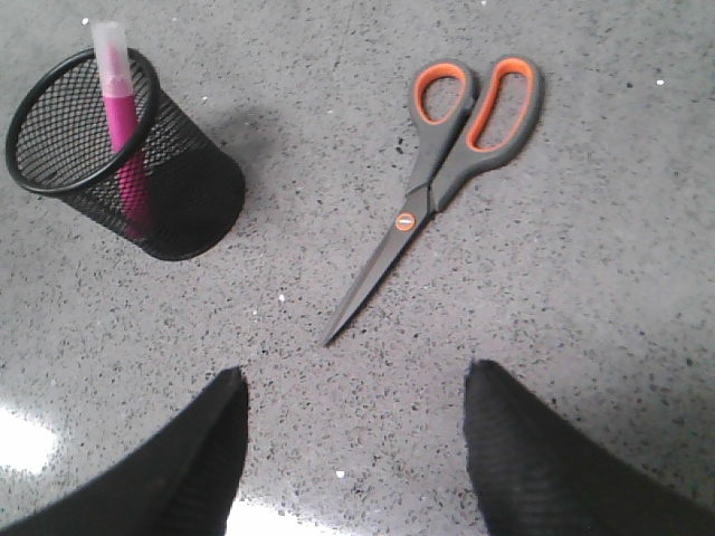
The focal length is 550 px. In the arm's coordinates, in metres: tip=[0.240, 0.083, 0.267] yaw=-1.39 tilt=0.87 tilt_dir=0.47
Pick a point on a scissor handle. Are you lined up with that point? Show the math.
Scissor handle: at (467, 161)
Where the gripper would land if lowered vertically: (474, 469)
Gap right in the image ≈ 0.017 m
Gap up in the image ≈ 0.154 m
Image right, in the arm's axes = (cos(yaw), sin(yaw)) = (cos(-1.39), sin(-1.39)) = (0.180, -0.984)
Image up, in the arm's axes = (-sin(yaw), cos(yaw)) = (0.984, 0.180)
Move = gap right × image right + gap up × image up = 0.017 × (0.180, -0.984) + 0.154 × (0.984, 0.180) = (0.155, 0.011) m
Goal = tip + move = (0.240, 0.083) + (0.155, 0.011) = (0.395, 0.094) m
Length of the move = √(0.155² + 0.011²) = 0.155 m
Lined up (within 0.02 m)? 0.155 ≥ 0.02, so no
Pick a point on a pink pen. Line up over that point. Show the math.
Pink pen: at (115, 58)
Where the gripper would land if lowered vertically: (474, 469)
Gap right in the image ≈ -0.141 m
Gap up in the image ≈ 0.195 m
Image right, in the arm's axes = (cos(yaw), sin(yaw)) = (cos(-1.39), sin(-1.39)) = (0.180, -0.984)
Image up, in the arm's axes = (-sin(yaw), cos(yaw)) = (0.984, 0.180)
Move = gap right × image right + gap up × image up = -0.141 × (0.180, -0.984) + 0.195 × (0.984, 0.180) = (0.167, 0.174) m
Goal = tip + move = (0.240, 0.083) + (0.167, 0.174) = (0.407, 0.257) m
Length of the move = √(0.167² + 0.174²) = 0.241 m
Already lined up (within 0.02 m)? 0.241 ≥ 0.02, so no
